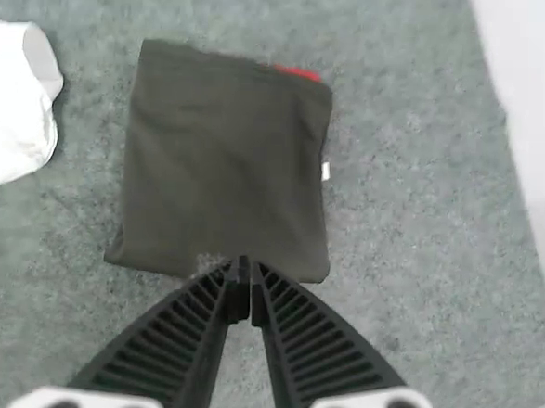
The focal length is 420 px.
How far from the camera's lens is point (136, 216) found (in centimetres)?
28.7

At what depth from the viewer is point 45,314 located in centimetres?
28.9

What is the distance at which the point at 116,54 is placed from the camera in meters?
0.328

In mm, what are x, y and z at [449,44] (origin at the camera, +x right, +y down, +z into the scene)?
(188, -169, 442)

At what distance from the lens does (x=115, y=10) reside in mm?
333

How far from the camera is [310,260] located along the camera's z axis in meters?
0.312

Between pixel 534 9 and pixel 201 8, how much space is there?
0.330m

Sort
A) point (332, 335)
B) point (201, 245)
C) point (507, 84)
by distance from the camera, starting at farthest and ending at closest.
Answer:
point (507, 84) → point (201, 245) → point (332, 335)

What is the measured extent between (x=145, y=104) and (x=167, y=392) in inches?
10.12

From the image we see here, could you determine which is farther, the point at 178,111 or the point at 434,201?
the point at 434,201

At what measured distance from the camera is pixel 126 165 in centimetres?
30.5

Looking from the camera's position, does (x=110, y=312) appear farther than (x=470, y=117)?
No

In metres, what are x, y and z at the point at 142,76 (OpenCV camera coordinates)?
(-0.095, -0.093, 0.306)

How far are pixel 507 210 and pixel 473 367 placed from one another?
162 mm

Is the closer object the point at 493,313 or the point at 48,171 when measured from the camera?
the point at 48,171

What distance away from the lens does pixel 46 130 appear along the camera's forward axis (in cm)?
30.0

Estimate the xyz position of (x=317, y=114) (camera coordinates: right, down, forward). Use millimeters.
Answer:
(34, -69, 320)

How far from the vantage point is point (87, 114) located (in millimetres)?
315

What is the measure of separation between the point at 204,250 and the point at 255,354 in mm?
100

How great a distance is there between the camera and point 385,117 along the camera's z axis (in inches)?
15.83

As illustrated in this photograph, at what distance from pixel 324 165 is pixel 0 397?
0.959 feet

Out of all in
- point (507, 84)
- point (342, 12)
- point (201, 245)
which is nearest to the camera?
point (201, 245)

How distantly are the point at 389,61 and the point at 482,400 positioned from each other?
0.335 metres
